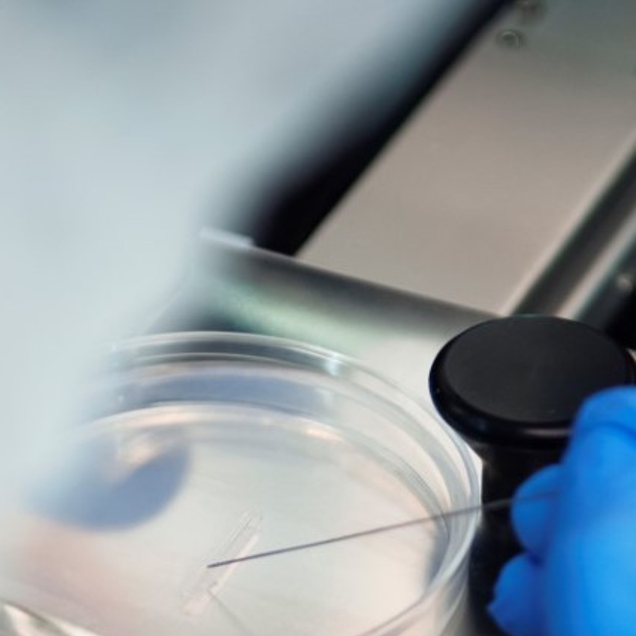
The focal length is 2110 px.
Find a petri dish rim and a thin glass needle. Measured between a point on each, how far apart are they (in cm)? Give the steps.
Petri dish rim: at (368, 389), depth ≈ 40.3 cm
Thin glass needle: at (391, 526), depth ≈ 37.9 cm
Offset across the image ≈ 2.5 cm
Depth offset = 40.3 − 37.9 = 2.4 cm
Straight-line distance = √(offset across the image² + depth offset²) = √(2.5² + 2.4²) = 3.5 cm
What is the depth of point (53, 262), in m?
0.439
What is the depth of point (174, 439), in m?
0.406
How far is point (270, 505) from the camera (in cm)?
38.4
